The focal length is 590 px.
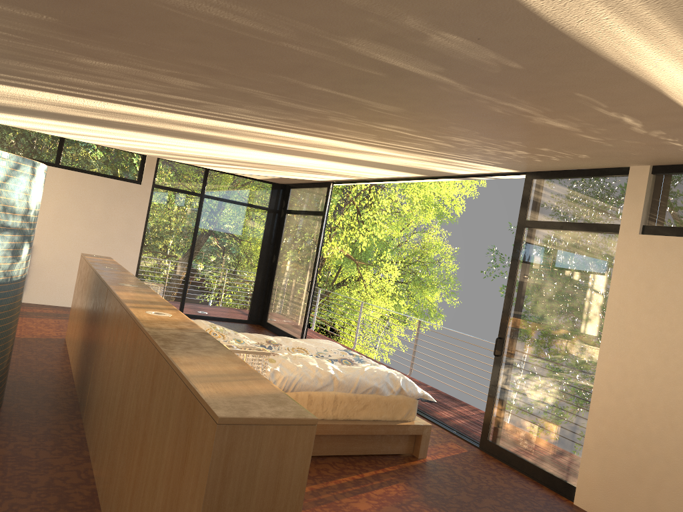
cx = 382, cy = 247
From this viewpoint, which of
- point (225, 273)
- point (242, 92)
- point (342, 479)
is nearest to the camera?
point (242, 92)

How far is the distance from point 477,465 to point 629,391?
4.57ft

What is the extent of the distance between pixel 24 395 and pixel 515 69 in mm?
4488

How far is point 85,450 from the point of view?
366cm

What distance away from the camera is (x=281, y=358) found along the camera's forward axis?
14.6 feet

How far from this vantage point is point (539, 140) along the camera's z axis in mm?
3069

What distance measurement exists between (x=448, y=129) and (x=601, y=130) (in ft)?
2.25

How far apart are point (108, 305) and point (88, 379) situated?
26.8 inches

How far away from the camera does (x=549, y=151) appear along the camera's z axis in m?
3.57

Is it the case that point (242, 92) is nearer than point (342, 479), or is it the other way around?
point (242, 92)

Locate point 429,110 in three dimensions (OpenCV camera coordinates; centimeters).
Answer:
(19, -54, 232)

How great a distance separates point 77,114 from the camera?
285 cm

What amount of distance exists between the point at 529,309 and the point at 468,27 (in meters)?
3.94

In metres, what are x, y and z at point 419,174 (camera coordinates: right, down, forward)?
(0.38, -0.76, 6.18)

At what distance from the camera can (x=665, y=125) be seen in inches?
96.0

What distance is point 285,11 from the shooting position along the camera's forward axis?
1.22m

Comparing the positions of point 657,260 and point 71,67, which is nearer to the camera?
point 71,67

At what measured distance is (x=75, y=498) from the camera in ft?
9.95

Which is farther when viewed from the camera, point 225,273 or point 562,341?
point 225,273

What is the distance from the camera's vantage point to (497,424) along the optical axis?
504cm

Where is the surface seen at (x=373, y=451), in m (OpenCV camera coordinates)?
(-0.07, 1.56, 4.50)

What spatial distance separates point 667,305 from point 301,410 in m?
2.93

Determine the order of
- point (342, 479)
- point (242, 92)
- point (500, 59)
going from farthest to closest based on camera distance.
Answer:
point (342, 479) → point (242, 92) → point (500, 59)
